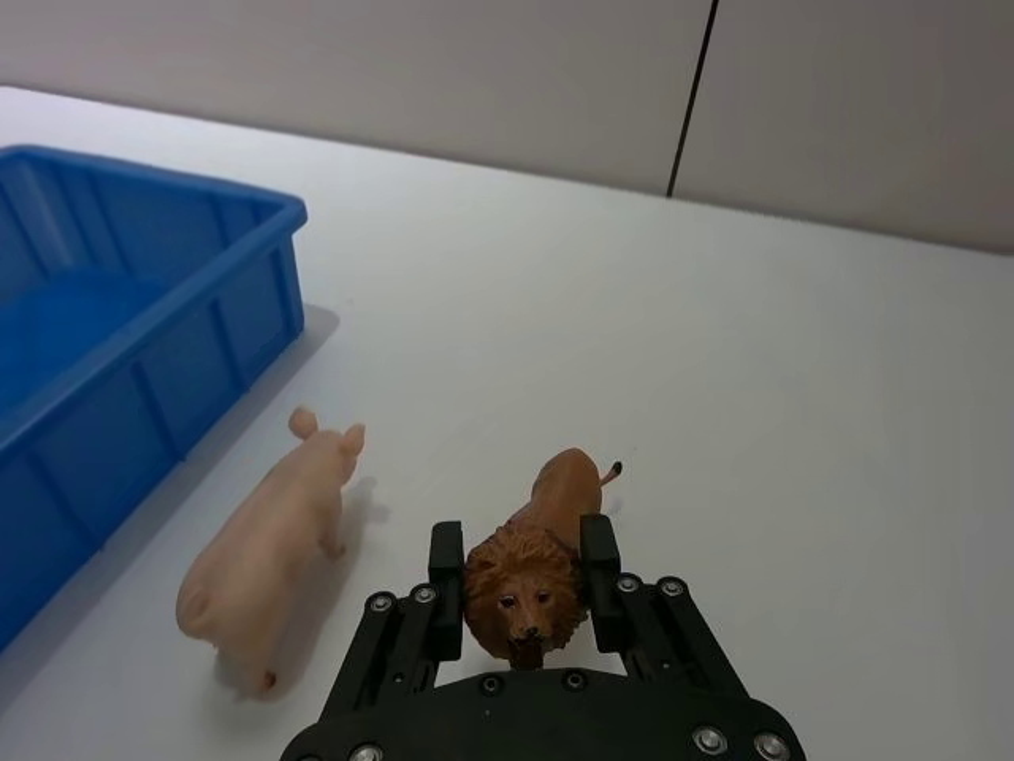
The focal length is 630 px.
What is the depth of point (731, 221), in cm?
46.7
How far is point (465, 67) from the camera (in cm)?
48.5
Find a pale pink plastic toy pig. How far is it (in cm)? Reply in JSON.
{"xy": [278, 547], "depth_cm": 19.1}
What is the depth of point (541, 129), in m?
0.50
